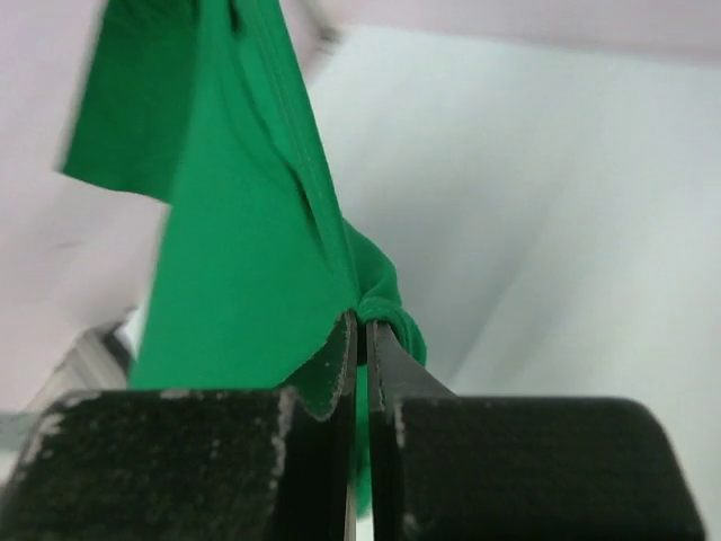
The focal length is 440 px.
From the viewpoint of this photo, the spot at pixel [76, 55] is 61 cm away.
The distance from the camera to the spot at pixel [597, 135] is 56 cm.
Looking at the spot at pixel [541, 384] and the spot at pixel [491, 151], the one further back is the spot at pixel [491, 151].
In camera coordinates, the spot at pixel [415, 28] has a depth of 67 cm.
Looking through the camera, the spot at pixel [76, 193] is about 68 cm away.
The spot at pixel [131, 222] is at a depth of 76 cm.
